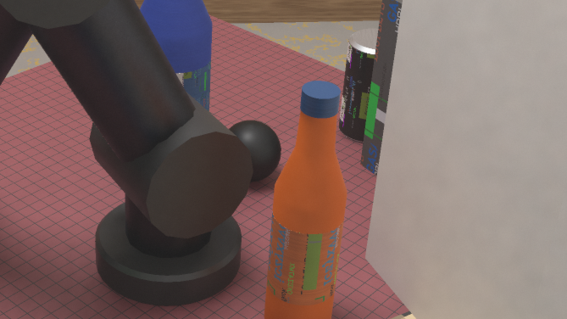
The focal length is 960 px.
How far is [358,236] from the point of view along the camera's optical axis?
970mm

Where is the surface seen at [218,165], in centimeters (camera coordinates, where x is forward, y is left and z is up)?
(81.0, 5.5, -0.5)

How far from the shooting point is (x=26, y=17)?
644 millimetres

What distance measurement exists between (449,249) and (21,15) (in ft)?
1.29

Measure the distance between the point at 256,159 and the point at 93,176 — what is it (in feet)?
0.59

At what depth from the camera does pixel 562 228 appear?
0.65 metres

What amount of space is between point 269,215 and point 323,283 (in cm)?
19.4

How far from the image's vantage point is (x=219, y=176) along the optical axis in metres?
0.82

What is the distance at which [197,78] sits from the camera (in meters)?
0.93

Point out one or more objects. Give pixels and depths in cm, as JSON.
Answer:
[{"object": "bottle", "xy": [307, 222], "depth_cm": 76.7}]

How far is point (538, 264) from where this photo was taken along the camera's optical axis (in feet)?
2.28

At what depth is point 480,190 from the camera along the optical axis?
2.441ft

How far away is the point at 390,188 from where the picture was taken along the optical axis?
0.87 m

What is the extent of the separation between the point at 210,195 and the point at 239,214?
167 mm

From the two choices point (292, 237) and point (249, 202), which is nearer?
point (292, 237)

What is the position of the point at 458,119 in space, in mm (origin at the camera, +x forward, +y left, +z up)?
(754, -137, 32)
